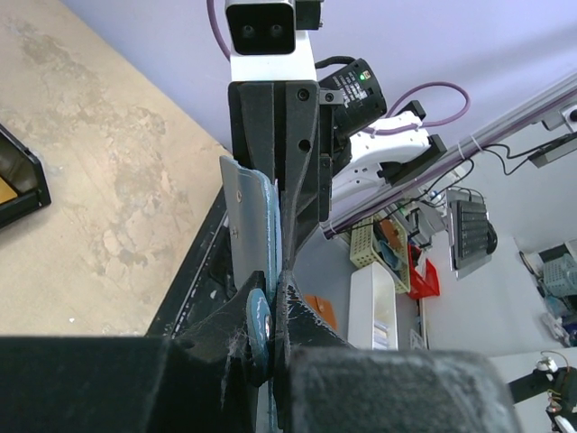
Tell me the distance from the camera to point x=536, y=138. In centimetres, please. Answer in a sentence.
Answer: The estimated depth of point x=536, y=138 from the camera is 77 centimeters.
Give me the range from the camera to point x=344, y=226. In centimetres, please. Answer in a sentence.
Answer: The distance between the camera and point x=344, y=226 comes out to 100 centimeters.
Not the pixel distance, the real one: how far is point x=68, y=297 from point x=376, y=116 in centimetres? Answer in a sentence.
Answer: The distance of point x=68, y=297 from point x=376, y=116 is about 45 centimeters.
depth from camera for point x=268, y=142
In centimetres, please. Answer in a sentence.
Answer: Seen from the camera, point x=268, y=142 lies at a depth of 22 centimeters.
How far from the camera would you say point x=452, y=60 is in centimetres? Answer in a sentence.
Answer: Measured from the camera, point x=452, y=60 is 70 centimeters away.
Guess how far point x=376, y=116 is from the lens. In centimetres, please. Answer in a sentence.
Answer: Measured from the camera, point x=376, y=116 is 32 centimeters away.
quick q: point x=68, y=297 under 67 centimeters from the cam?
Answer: Yes
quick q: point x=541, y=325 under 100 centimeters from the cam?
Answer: No
